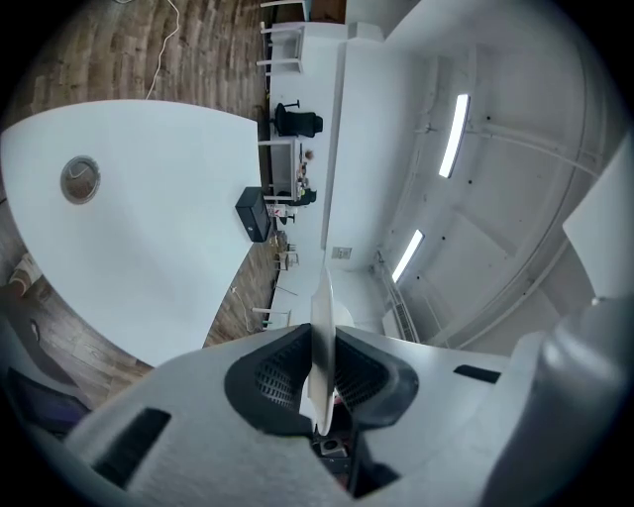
Estimate the true distance between pixel 271,256 and pixel 299,193. Measure in m. Return JSON. Answer: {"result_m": 1.89}
For this image, determine the depth of pixel 392,316. Measure in m. Return JSON. Answer: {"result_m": 2.68}
What distance separates pixel 392,316 from pixel 321,219 (m)? Return JSON. Answer: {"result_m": 2.68}
Is pixel 299,193 at less than 1 metre from the camera? Return JSON. Answer: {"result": false}
Q: distance between pixel 276,182 and pixel 408,337 (m)? Return JSON. Answer: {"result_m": 4.02}
